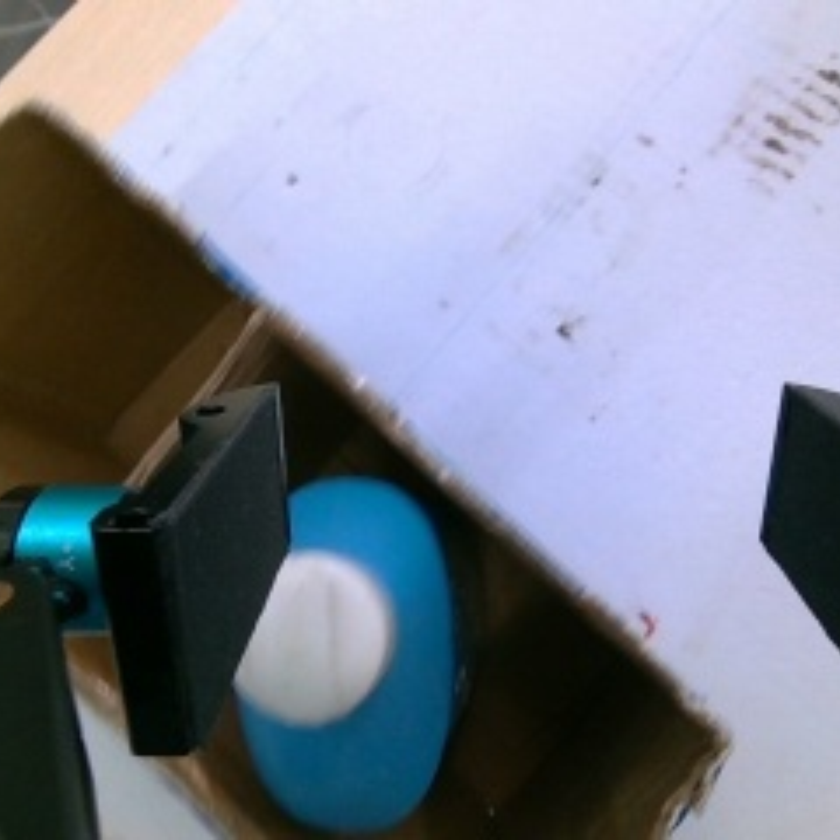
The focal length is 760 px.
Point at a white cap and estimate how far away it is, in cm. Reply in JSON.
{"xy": [320, 649], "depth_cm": 14.8}
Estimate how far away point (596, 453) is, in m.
0.34
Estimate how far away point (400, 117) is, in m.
0.38
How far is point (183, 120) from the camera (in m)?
0.39
